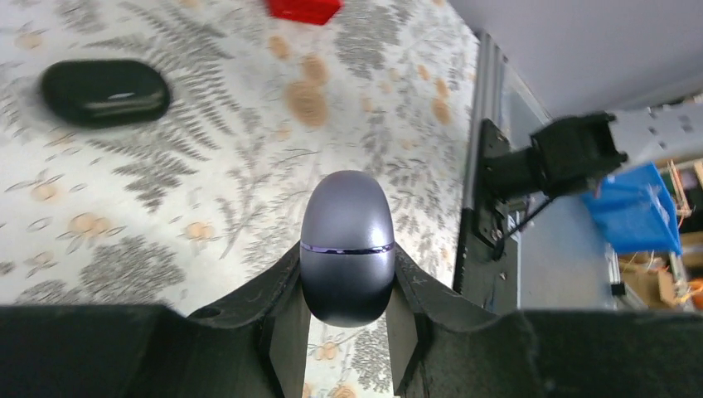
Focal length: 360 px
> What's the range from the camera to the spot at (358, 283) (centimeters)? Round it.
10 cm
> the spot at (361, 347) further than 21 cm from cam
yes
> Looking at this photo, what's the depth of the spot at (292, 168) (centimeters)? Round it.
30 cm
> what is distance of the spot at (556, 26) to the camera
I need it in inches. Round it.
24 in
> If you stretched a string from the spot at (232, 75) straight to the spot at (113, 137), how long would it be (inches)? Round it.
4 in
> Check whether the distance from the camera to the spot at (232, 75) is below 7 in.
no
